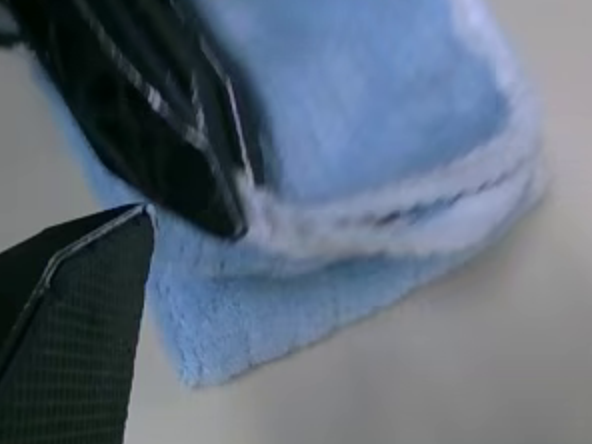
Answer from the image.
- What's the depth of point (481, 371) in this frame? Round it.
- ~0.21 meters
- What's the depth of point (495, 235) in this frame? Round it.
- ~0.23 meters
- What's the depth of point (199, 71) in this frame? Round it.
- ~0.15 meters
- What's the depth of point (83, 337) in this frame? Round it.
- ~0.08 meters
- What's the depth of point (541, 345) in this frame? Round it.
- ~0.21 meters
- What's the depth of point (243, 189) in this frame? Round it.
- ~0.14 meters
